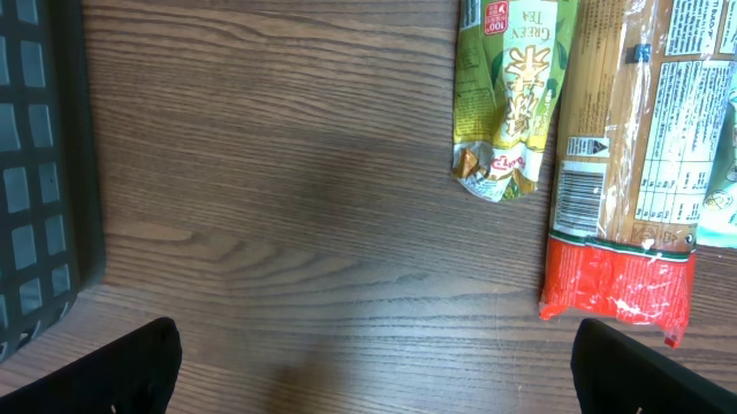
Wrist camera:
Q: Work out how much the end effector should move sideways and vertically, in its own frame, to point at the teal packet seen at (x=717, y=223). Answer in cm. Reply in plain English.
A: Move 20.1 centimeters right and 3.0 centimeters down.
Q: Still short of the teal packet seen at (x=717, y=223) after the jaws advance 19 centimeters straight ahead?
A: Nope.
